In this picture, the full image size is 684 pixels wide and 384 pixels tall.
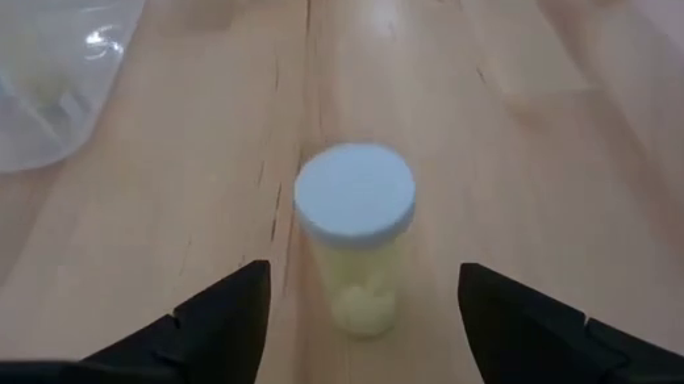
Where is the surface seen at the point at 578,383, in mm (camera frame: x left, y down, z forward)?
(-36, 29, 64)

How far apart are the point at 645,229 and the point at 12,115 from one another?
299 millimetres

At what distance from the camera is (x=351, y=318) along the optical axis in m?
0.131

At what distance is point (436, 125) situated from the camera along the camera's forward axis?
7.72 inches

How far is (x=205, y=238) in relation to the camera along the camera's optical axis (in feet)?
0.544

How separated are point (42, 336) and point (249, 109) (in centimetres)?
12.8

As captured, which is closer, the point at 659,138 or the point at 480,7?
the point at 659,138

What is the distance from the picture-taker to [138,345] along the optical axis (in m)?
0.062

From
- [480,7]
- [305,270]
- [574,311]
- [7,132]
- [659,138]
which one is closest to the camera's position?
[574,311]

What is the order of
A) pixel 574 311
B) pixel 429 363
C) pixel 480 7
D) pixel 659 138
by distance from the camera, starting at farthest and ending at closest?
pixel 480 7 → pixel 659 138 → pixel 429 363 → pixel 574 311

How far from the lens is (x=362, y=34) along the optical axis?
0.247 m

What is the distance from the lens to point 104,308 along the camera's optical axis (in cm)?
15.0

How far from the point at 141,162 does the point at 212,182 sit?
1.54 inches

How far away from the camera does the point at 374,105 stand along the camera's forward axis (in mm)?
207

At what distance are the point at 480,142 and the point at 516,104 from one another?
0.031 m

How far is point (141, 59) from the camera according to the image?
249 mm

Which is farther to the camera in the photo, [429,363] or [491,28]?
[491,28]

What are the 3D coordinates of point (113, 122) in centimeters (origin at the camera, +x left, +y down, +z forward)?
(11.6, -3.5, 21.4)

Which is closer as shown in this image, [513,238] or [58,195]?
[513,238]

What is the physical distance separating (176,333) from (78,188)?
0.154 metres

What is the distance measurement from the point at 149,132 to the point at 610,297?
0.677 feet

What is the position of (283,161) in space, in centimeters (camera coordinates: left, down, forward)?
(2.6, -1.3, 18.9)

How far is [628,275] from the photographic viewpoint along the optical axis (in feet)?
0.478
